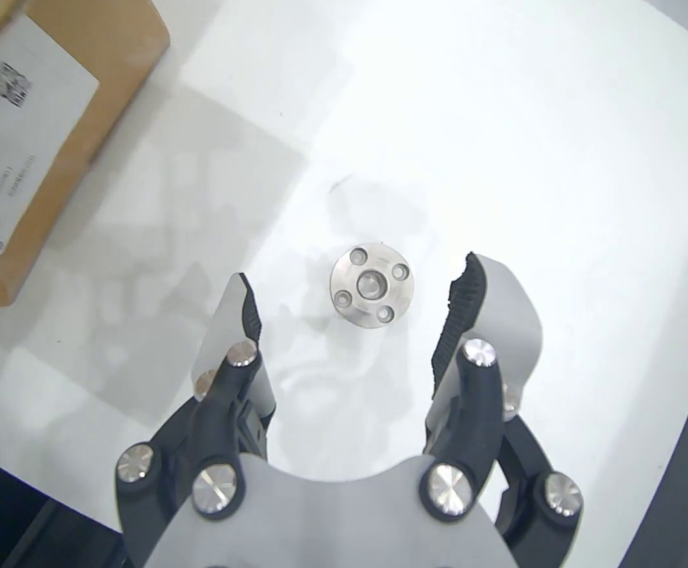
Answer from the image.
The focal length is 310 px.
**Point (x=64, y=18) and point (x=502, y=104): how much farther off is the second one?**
approximately 3.6 inches

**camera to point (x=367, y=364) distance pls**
approximately 9.0 inches

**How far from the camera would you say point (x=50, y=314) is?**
approximately 8.5 inches

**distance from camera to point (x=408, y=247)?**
approximately 9.1 inches

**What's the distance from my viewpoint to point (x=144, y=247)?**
approximately 8.7 inches

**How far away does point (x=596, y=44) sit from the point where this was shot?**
approximately 9.6 inches

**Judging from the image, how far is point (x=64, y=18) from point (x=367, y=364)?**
approximately 10.8 inches

